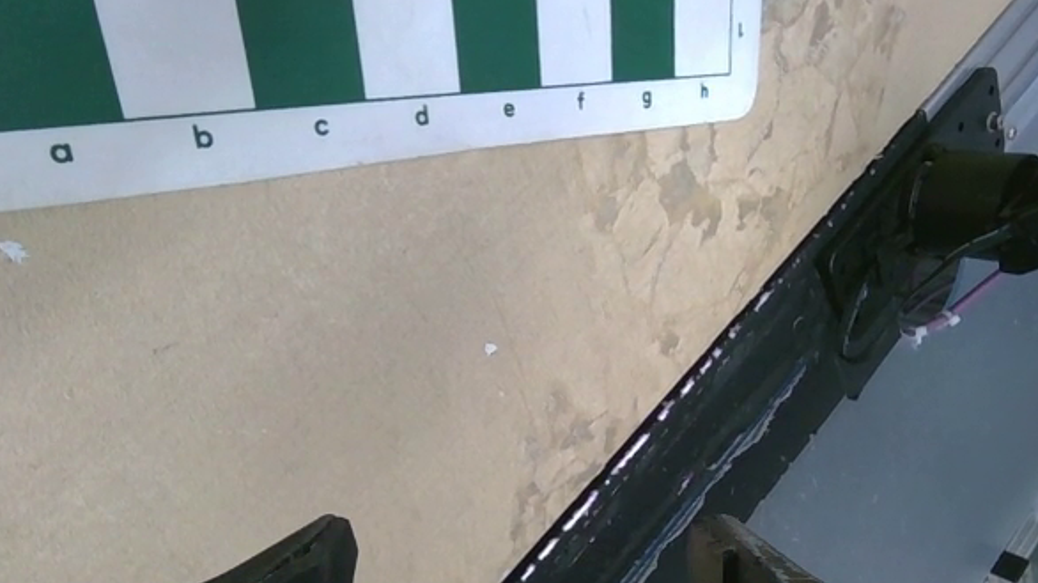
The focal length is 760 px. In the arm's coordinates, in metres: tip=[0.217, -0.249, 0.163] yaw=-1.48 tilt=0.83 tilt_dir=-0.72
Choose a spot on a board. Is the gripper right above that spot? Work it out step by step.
Board: at (61, 87)
Going straight down, the gripper lands at: (271, 372)
Error right in the image ≈ -0.048 m
Error up in the image ≈ 0.089 m
Image right, in the arm's axes = (cos(yaw), sin(yaw)) = (cos(-1.48), sin(-1.48)) = (0.091, -0.996)
Image up, in the arm's axes = (-sin(yaw), cos(yaw)) = (0.996, 0.091)
Move = error right · image right + error up · image up = -0.048 · (0.091, -0.996) + 0.089 · (0.996, 0.091) = (0.084, 0.056) m
New position = tip + move = (0.217, -0.249) + (0.084, 0.056) = (0.301, -0.193) m
Distance to move = √(0.084² + 0.056²) = 0.101 m
Lined up (within 0.02 m)? 0.101 ≥ 0.02, so no
